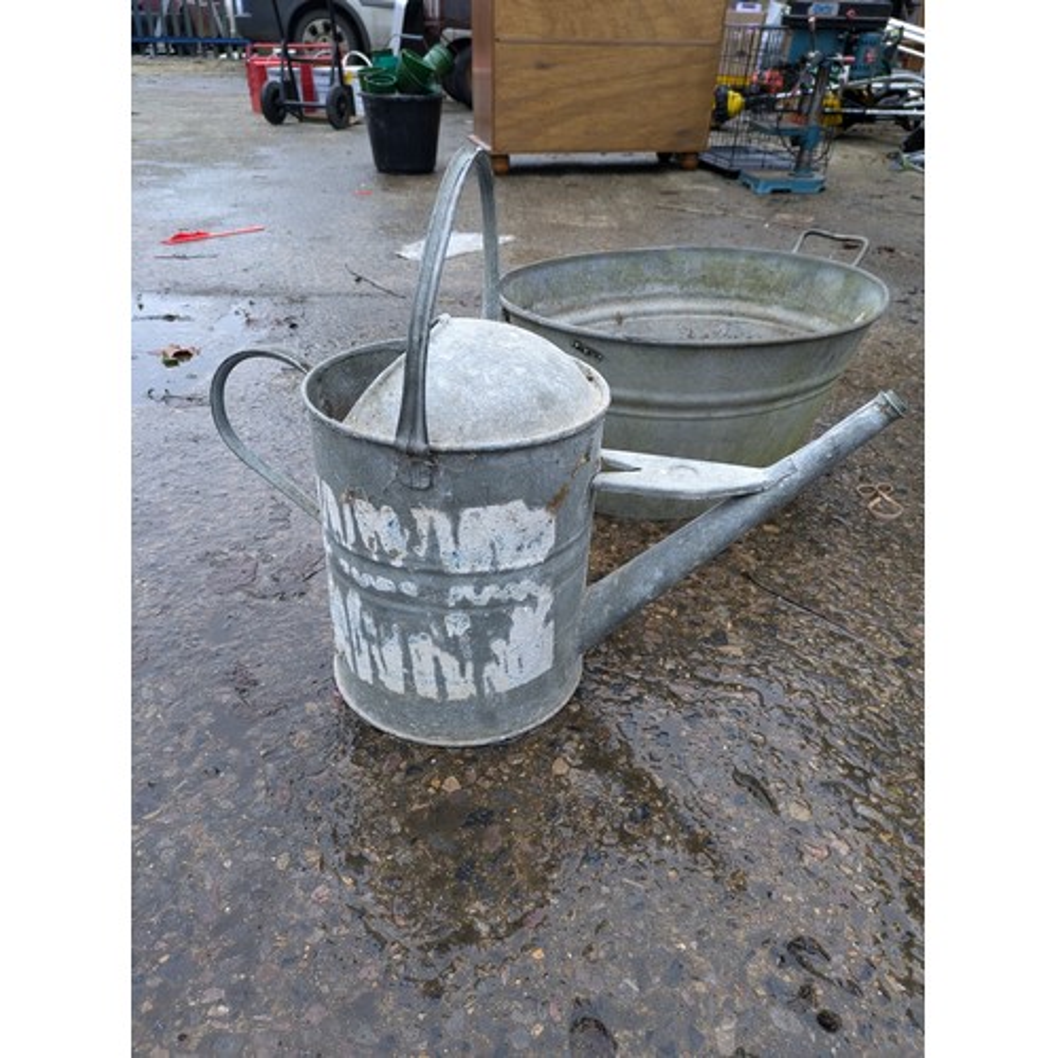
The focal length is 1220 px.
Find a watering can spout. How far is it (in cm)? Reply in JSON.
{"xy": [724, 523], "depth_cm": 121.3}
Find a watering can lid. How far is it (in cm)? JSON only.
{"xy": [487, 390], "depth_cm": 108.2}
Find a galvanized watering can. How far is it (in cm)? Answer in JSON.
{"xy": [491, 508], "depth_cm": 107.9}
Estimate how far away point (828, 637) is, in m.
1.406
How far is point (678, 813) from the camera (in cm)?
118.4
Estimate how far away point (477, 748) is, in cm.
123.5
